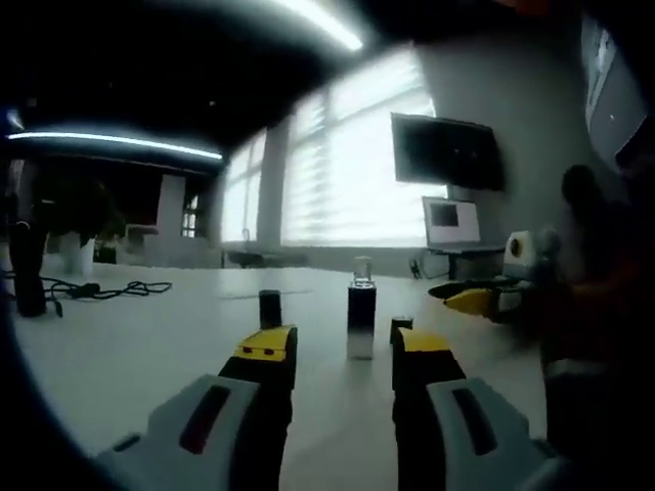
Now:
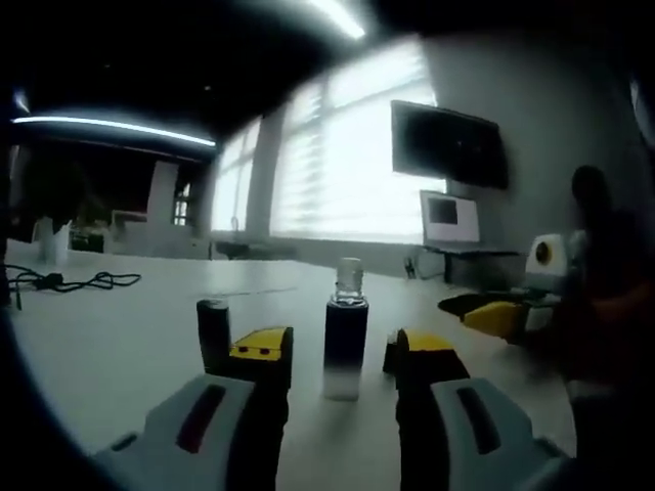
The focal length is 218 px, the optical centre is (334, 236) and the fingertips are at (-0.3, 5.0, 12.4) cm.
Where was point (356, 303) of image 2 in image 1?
[367, 285]
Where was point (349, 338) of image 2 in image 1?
[362, 311]
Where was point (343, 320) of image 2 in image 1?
[358, 299]
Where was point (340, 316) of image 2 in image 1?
[356, 296]
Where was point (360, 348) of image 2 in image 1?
[371, 323]
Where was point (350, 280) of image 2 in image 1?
[362, 271]
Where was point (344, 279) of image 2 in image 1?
[357, 270]
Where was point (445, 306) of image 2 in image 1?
[434, 293]
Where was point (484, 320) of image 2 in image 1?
[465, 303]
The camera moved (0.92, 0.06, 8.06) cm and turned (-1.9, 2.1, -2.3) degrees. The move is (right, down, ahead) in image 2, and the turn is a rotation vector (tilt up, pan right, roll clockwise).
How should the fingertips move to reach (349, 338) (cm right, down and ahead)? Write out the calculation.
In image 1: (362, 311)
Lens distortion: too large to triangulate
Estimated depth ~ 13.8 cm
Right of the camera ~ 1.1 cm
Down from the camera ~ 7.0 cm
From the fingertips = (right, down, depth) - fingertips = (1.1, 7.0, 13.8) - (-0.3, 5.0, 12.4) = (1.4, 2.0, 1.4) cm
Between the fingers? no
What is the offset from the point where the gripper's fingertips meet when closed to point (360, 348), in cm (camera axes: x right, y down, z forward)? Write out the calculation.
In image 1: (371, 323)
Lens distortion: too large to triangulate
Estimated depth ~ 14.1 cm
Right of the camera ~ 1.9 cm
Down from the camera ~ 8.1 cm
From the fingertips = (right, down, depth) - fingertips = (1.9, 8.1, 14.1) - (-0.3, 5.0, 12.4) = (2.2, 3.1, 1.7) cm
Between the fingers? no
